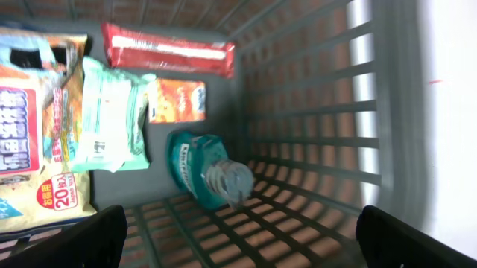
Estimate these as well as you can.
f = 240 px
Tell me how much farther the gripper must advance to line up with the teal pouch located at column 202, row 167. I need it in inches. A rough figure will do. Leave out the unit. 5
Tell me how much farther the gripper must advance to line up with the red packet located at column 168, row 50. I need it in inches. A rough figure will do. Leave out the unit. 11
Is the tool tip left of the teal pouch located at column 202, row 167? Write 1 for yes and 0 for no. 0
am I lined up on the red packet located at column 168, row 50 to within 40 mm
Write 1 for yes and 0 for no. 0
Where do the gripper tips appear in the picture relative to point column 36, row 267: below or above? above
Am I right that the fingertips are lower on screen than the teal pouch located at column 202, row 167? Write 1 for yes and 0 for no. 1
